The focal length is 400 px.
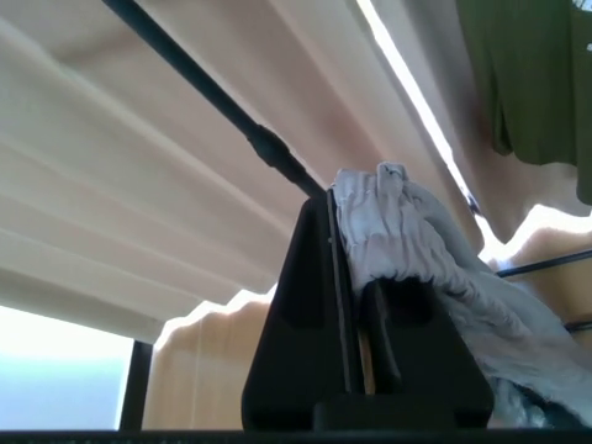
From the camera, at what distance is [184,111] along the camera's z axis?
63.8 cm

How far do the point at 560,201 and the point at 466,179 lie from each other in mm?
277

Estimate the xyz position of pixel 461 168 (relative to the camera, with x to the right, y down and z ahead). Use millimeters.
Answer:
(318, -103, 753)

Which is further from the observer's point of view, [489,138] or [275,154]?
[489,138]

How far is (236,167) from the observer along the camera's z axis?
766mm

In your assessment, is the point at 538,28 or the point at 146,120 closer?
the point at 538,28

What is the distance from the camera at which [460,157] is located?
72.6cm

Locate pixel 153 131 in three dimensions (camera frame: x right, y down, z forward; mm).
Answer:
(-233, -149, 666)

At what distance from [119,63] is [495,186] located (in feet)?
2.355

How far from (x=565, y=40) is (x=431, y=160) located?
31.5cm

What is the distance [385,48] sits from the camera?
1.759ft

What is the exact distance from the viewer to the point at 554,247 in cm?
99.1

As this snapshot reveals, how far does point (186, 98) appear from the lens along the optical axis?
617 millimetres

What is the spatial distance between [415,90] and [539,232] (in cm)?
60.6

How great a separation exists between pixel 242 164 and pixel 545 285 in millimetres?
811

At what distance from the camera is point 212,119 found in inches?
25.80

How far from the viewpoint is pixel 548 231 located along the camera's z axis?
3.163 feet

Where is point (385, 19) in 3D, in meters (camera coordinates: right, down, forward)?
(0.114, -0.257, 0.501)

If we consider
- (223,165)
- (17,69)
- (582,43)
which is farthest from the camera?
(223,165)

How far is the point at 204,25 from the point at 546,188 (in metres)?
0.745

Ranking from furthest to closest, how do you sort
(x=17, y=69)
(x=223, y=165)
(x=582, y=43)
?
(x=223, y=165), (x=17, y=69), (x=582, y=43)

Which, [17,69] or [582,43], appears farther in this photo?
[17,69]

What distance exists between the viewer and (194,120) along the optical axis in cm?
65.5
